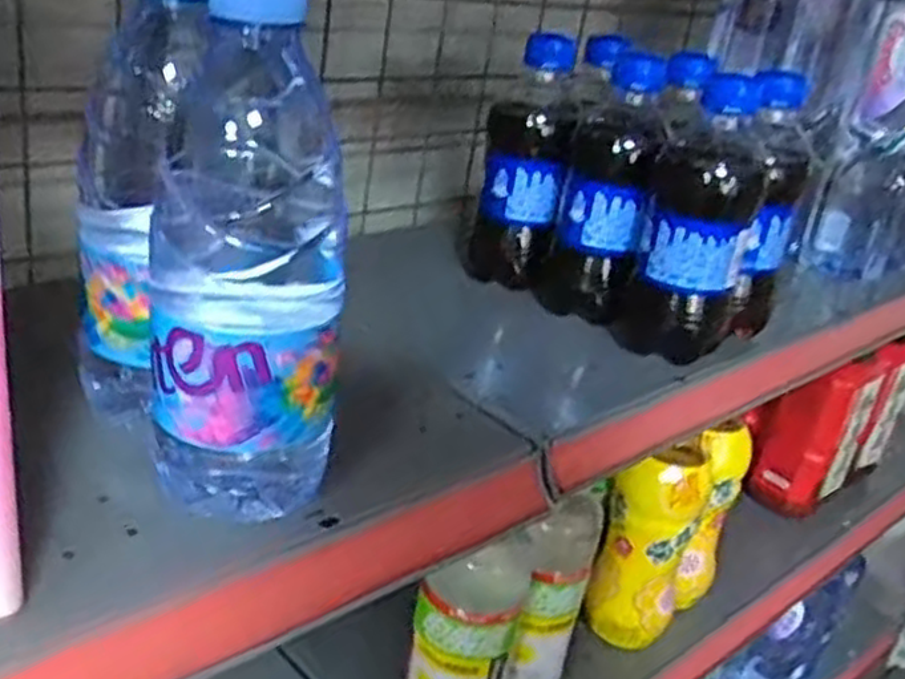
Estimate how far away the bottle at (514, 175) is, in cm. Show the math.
Endpoints: (550, 31), (497, 284)
Real size: about 16.9 cm
Size in pixels = sqrt((550 - 497)^2 + (284 - 31)^2) = 258 px
Focal length: about 920 px
Depth = focal length * real size / size in pixels = 920 * 16.9 / 258 = 60.3 cm
